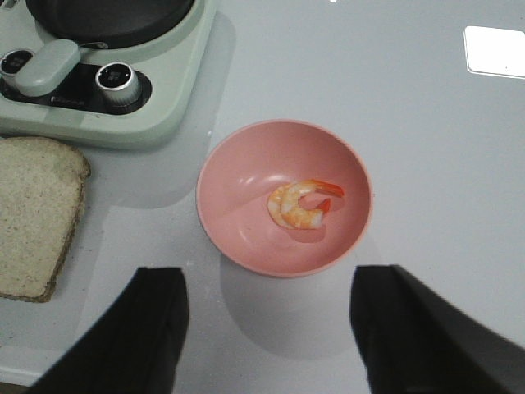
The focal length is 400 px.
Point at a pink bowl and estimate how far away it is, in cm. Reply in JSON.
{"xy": [267, 155], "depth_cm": 35.2}
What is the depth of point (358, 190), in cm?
32.4
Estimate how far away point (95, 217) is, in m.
0.364
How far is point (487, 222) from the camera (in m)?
0.359
